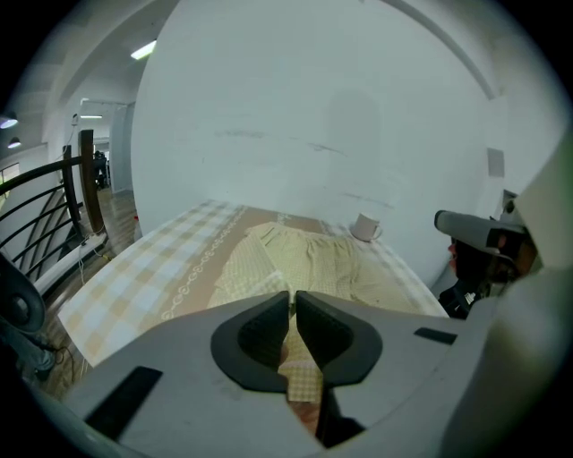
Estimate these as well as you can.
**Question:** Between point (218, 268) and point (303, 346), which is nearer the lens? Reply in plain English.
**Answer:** Point (303, 346) is closer.

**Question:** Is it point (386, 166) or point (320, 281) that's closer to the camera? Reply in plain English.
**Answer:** Closer: point (320, 281)

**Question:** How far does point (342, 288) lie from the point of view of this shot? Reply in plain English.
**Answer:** I'd estimate 240 mm.

